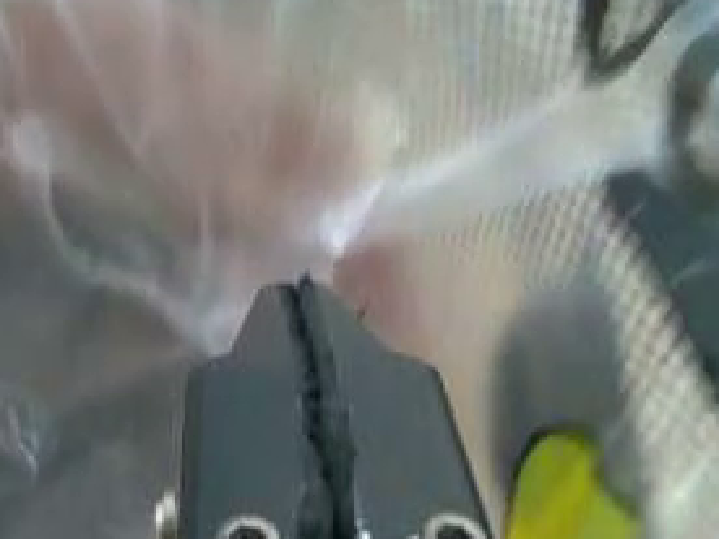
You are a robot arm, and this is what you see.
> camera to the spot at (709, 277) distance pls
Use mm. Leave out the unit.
158
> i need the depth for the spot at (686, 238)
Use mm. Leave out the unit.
162
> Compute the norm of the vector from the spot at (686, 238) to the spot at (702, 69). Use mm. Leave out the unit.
22
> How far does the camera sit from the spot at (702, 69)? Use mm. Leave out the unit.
156
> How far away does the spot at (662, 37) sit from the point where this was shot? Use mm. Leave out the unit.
160
